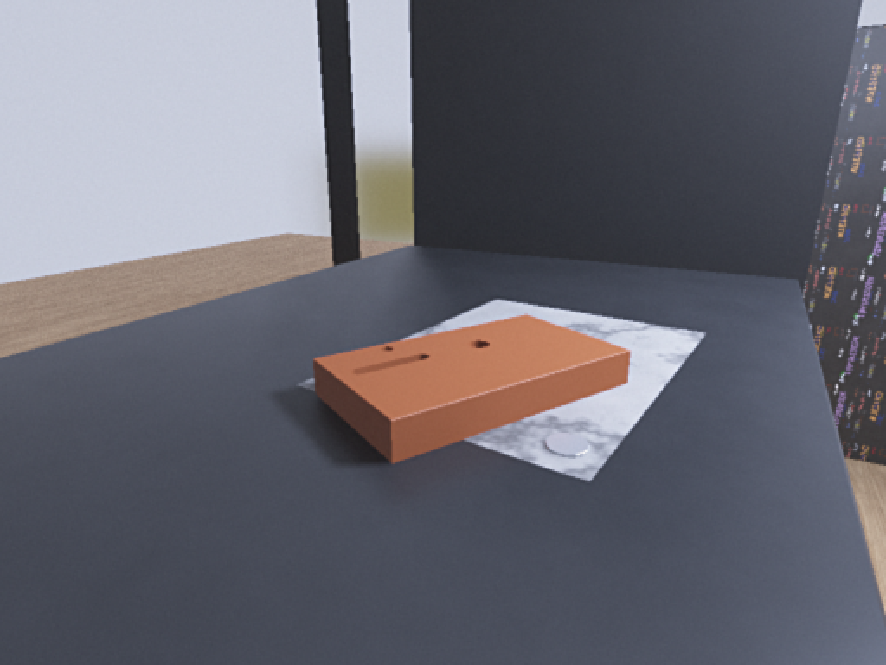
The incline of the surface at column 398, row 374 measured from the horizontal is 4 degrees.
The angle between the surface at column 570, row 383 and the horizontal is 90 degrees.
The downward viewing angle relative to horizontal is 18 degrees.
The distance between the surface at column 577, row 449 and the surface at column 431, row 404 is 0.08 metres.
